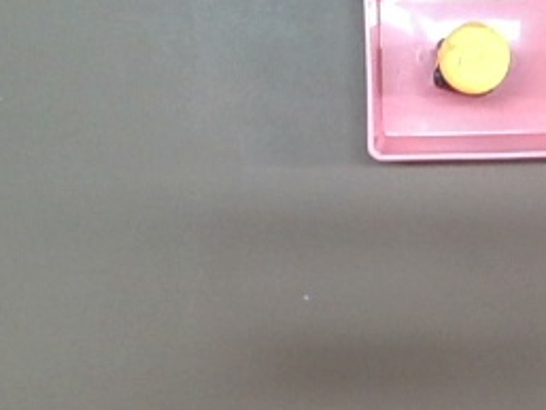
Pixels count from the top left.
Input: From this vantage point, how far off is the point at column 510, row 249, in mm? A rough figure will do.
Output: 540 millimetres.
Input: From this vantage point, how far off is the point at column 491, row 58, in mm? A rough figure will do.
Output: 446 millimetres.
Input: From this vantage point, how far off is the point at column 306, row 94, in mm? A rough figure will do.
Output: 544 millimetres.
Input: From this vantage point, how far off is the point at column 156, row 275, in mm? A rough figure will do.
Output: 572 millimetres.
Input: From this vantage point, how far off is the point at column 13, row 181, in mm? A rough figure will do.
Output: 575 millimetres.
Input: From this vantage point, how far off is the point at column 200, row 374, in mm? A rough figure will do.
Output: 577 millimetres.
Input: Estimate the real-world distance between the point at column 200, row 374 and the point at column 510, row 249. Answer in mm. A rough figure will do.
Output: 231 millimetres.
